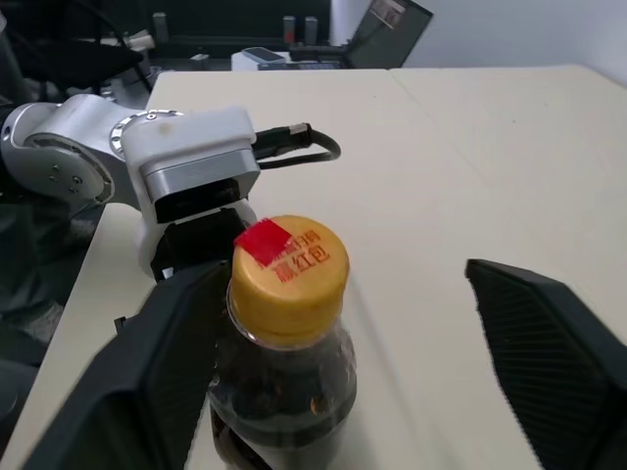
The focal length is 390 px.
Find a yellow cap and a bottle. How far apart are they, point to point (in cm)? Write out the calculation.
Yellow cap: pixel (286, 303), depth ≈ 8.6 cm
Bottle: pixel (284, 384), depth ≈ 10.8 cm
Difference in the image plane ≈ 2.7 cm
Depth difference = 10.8 − 8.6 = 2.2 cm
Distance = √(difference in the image plane² + depth difference²) = √(2.7² + 2.2²) = 3.5 cm
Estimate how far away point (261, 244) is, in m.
0.096
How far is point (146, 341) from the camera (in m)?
0.063
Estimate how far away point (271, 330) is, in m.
0.091
